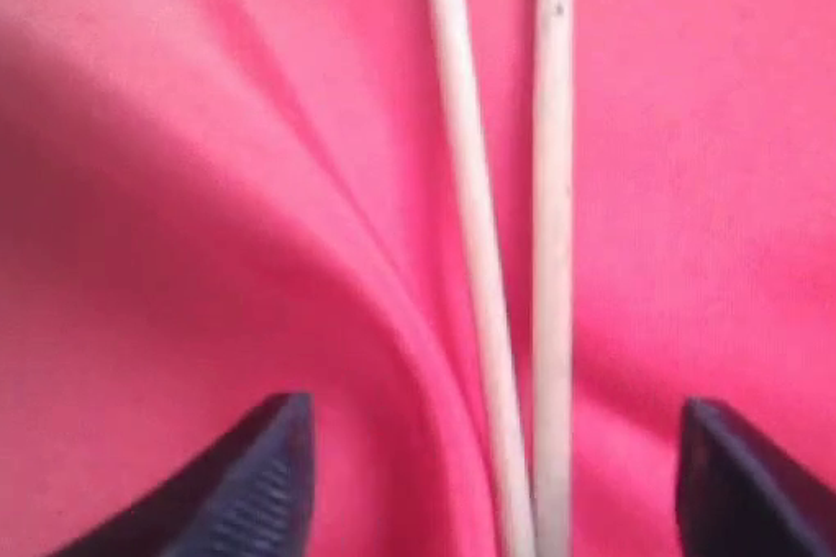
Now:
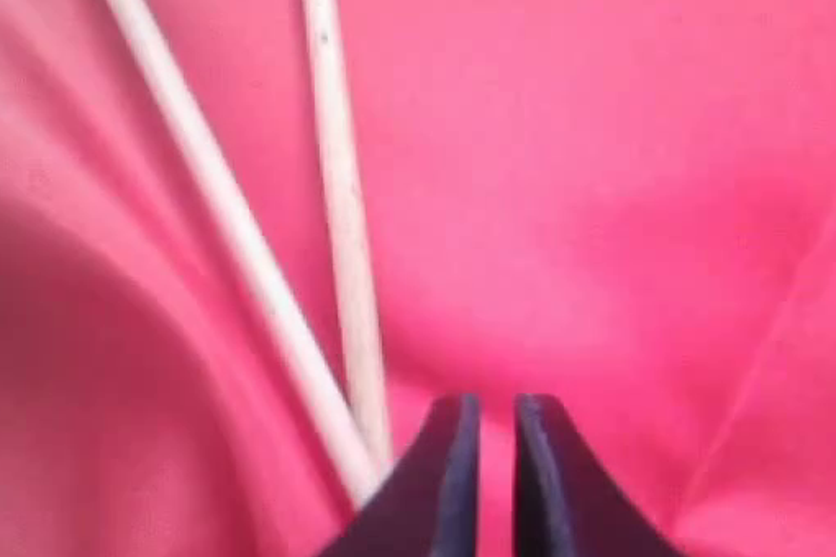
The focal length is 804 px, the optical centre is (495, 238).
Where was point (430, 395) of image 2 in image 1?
[610, 412]
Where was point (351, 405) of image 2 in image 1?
[525, 410]
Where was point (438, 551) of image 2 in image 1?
on the gripper
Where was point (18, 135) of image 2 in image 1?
[192, 67]
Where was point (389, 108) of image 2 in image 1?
[610, 91]
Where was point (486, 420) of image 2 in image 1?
[669, 447]
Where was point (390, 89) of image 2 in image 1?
[615, 68]
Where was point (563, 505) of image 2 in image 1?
on the gripper
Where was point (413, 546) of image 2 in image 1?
on the gripper
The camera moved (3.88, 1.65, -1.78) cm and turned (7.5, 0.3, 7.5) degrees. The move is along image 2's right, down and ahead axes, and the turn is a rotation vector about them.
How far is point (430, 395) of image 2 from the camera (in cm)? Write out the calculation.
Same point in image 1: (610, 412)
Lens distortion: small
Corrected for the turn = (610, 412) rotated by (-7.5, -0.3, -7.5) degrees = (639, 508)
Shift in x = 639 - 430 = 209 px
Pixels from centre = 639 - 495 = 144 px
Depth = (focal length * move right - pixels from centre * move ahead) / shift = (804 * 3.88 - 144 * (-1.78)) / 209 = (3119.52 - (-256.32)) / 209 = 3375.84 / 209 = 16.2 cm
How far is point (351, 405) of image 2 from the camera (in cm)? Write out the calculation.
Same point in image 1: (525, 410)
Lens distortion: small
Corrected for the turn = (525, 410) rotated by (-7.5, -0.3, -7.5) degrees = (552, 518)
Shift in x = 552 - 351 = 201 px
Pixels from centre = 552 - 495 = 57 px
Depth = (focal length * move right - pixels from centre * move ahead) / shift = (804 * 3.88 - 57 * (-1.78)) / 201 = (3119.52 - (-101.46)) / 201 = 3220.98 / 201 = 16.0 cm
